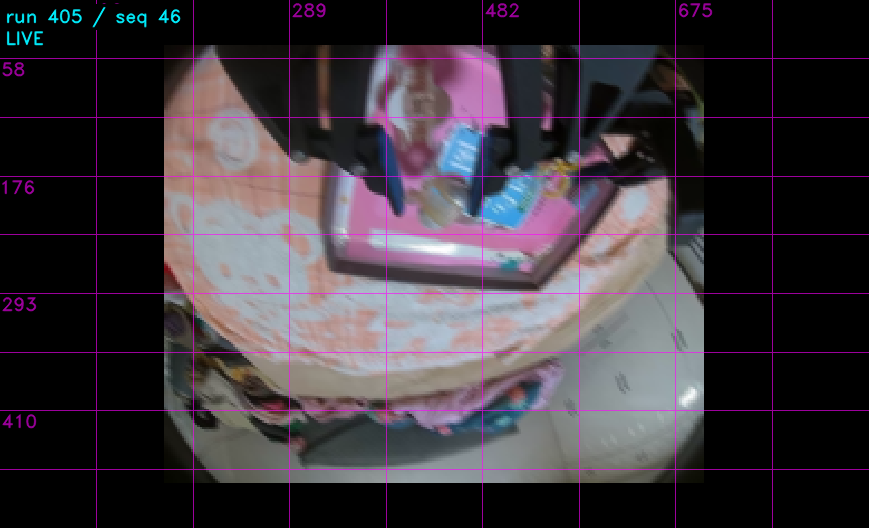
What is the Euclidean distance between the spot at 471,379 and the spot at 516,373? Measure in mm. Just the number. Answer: 446
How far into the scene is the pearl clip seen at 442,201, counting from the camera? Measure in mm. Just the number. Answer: 113
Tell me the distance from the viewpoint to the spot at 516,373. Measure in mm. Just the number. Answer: 1241
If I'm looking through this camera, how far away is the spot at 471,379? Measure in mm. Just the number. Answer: 1028
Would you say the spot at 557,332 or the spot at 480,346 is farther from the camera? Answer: spot at 557,332
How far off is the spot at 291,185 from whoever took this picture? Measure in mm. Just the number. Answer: 144
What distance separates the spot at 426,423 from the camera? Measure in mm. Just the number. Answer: 1055
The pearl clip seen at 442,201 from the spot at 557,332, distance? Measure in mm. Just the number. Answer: 883
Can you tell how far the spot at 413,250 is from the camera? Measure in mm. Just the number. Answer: 233
